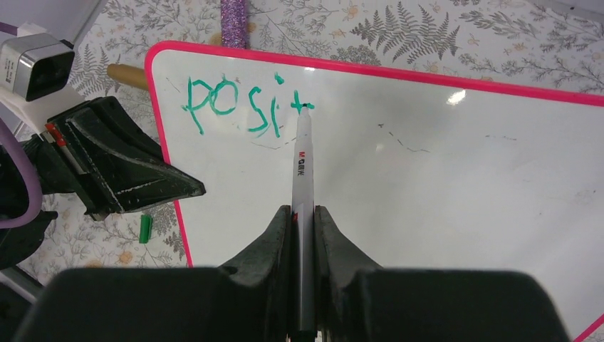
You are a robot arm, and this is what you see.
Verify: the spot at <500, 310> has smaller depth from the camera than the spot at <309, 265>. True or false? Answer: True.
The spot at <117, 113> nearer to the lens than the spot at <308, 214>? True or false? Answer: False.
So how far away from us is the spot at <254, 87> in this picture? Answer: 22.7 cm.
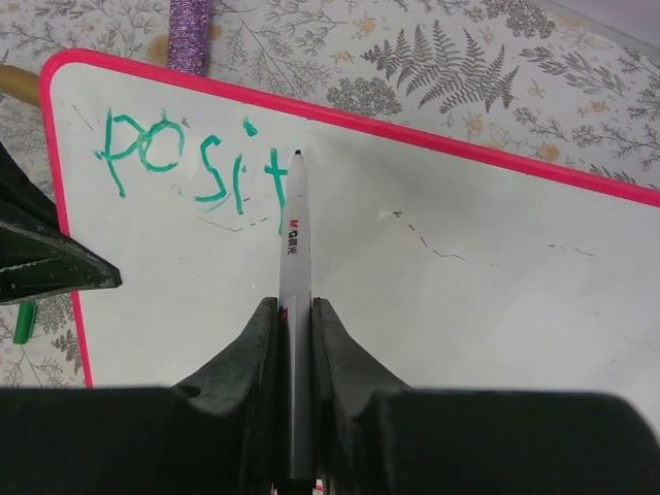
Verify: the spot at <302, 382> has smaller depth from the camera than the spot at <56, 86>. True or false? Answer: True.
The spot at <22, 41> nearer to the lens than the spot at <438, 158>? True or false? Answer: False.
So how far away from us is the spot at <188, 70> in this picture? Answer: 42.9 cm.
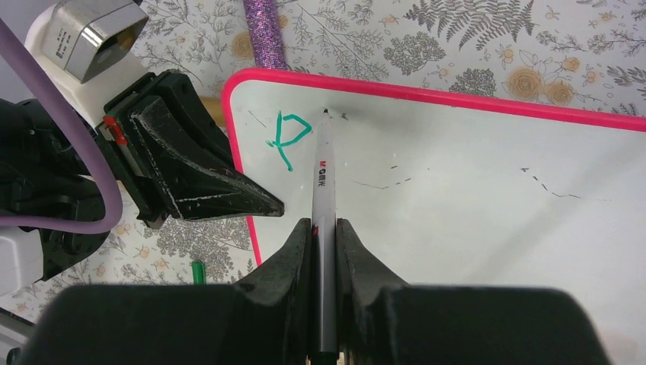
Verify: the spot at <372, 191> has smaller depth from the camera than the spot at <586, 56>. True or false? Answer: True.
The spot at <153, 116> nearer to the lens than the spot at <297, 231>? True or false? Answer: False.
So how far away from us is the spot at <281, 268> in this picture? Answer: 8.9 cm.
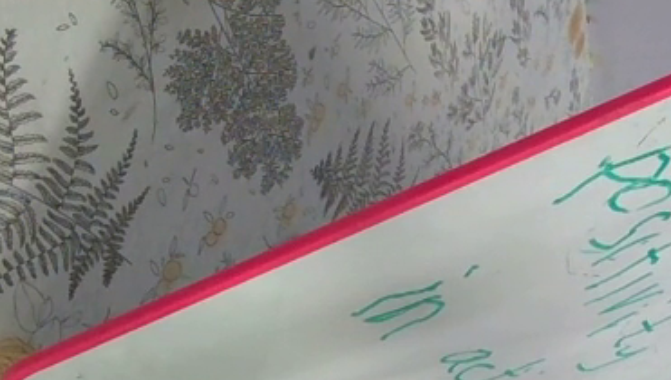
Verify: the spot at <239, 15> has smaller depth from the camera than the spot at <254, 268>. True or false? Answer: False.
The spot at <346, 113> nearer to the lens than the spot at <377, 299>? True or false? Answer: False.
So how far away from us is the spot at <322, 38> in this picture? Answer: 45.5 cm.
